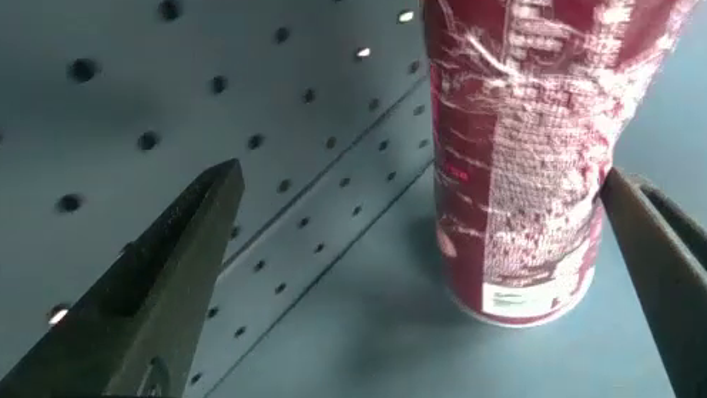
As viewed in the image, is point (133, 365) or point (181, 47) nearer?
point (133, 365)

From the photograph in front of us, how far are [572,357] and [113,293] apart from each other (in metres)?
0.167

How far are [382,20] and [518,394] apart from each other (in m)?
0.149

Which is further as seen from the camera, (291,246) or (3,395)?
(291,246)

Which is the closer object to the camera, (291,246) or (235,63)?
(235,63)

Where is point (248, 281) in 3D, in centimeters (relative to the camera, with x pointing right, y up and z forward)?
(-4.0, -3.2, 18.4)

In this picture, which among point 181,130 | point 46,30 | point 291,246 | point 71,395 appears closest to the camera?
point 71,395

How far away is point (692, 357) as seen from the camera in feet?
0.275

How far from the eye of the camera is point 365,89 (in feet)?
0.576

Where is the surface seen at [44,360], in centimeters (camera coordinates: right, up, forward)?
(-4.7, -2.5, 7.3)

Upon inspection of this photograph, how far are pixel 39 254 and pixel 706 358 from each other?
0.150 meters

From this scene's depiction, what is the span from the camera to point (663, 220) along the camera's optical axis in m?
0.096

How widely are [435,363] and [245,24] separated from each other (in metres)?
0.144

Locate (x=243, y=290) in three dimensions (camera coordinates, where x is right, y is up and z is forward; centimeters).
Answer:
(-4.3, -3.6, 18.5)

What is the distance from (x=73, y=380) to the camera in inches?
2.76

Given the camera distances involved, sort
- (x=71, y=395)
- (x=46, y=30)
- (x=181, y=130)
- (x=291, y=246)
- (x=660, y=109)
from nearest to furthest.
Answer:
(x=71, y=395) < (x=46, y=30) < (x=181, y=130) < (x=291, y=246) < (x=660, y=109)

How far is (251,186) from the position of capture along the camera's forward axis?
0.160 metres

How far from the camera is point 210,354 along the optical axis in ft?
0.618

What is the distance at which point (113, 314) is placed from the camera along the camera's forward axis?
83 millimetres

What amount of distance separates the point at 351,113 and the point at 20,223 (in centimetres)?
10.7

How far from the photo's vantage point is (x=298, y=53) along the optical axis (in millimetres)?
145

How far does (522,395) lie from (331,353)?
0.080 metres

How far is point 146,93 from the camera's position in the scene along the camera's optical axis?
0.119 meters
